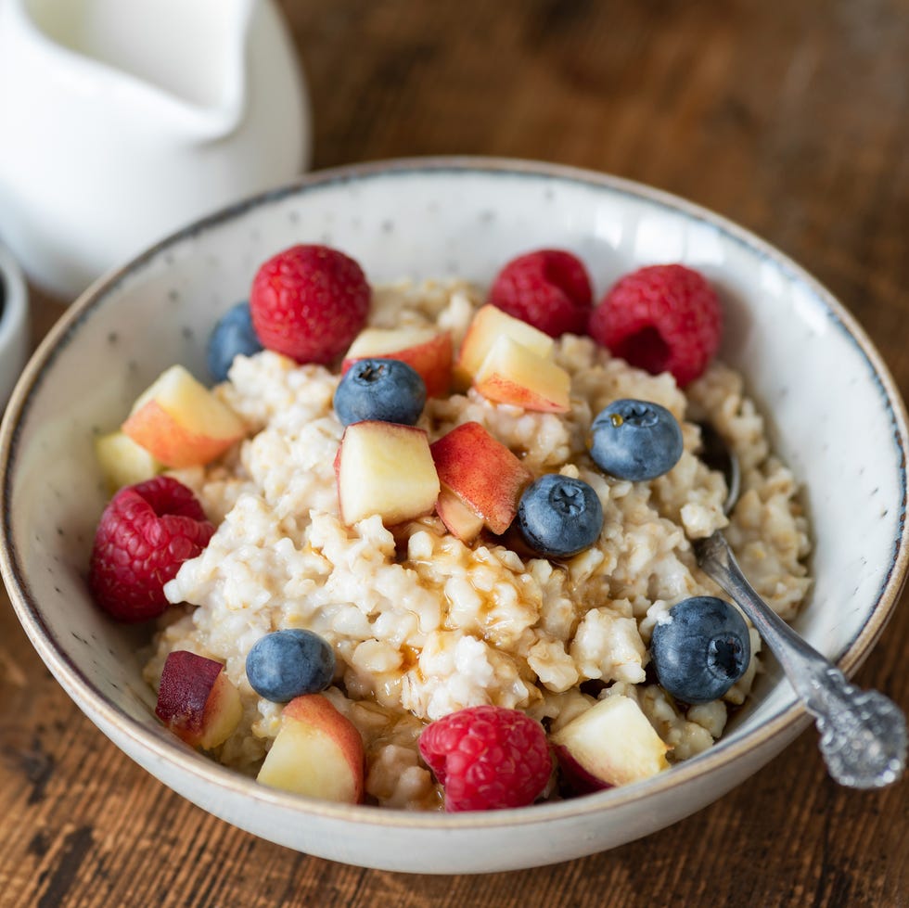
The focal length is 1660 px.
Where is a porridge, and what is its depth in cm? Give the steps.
Pixel: (474, 587)
Opposite edges: (163, 587), (803, 536)
Span in pixels = sqrt((803 - 163)**2 + (587 - 536)**2) = 642 px
Actual span ~ 11.3 cm
Distance = focal length * actual span / span in pixels = 1660 * 11.3 / 642 = 29.2 cm
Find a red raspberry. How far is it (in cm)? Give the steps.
Pixel: (144, 546)
Opposite edges: (110, 613), (179, 483)
Span in pixels = sqrt((179 - 110)**2 + (613 - 483)**2) = 147 px
Actual span ~ 2.7 cm
Distance = focal length * actual span / span in pixels = 1660 * 2.7 / 147 = 30.5 cm
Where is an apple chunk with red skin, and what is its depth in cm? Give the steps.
Pixel: (182, 421)
Opposite edges: (133, 406), (242, 437)
Span in pixels = sqrt((242 - 133)**2 + (437 - 406)**2) = 113 px
Actual span ~ 2.2 cm
Distance = focal length * actual span / span in pixels = 1660 * 2.2 / 113 = 32.3 cm
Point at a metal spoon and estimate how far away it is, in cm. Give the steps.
Pixel: (811, 675)
Opposite edges: (702, 425), (886, 784)
Span in pixels = sqrt((886 - 702)**2 + (784 - 425)**2) = 403 px
Actual span ~ 6.3 cm
Distance = focal length * actual span / span in pixels = 1660 * 6.3 / 403 = 26.0 cm
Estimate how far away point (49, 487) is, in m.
0.308
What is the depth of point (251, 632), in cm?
29.0
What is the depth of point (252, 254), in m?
0.350
